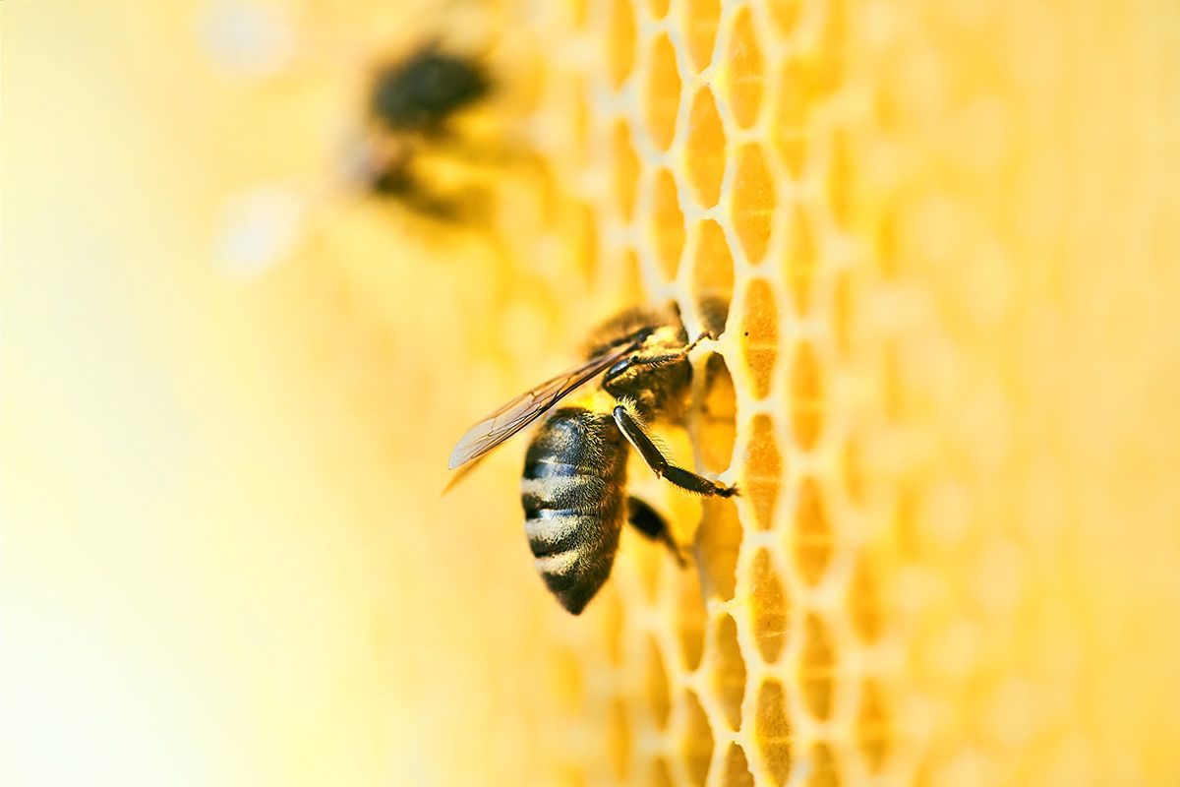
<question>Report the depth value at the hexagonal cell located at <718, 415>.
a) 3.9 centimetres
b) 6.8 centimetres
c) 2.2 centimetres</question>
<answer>b)</answer>
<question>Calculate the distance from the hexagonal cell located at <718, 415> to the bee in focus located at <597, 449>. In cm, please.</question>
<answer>0.5 centimetres</answer>
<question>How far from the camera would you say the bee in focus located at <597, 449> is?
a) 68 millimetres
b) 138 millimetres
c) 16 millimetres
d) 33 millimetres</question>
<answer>a)</answer>
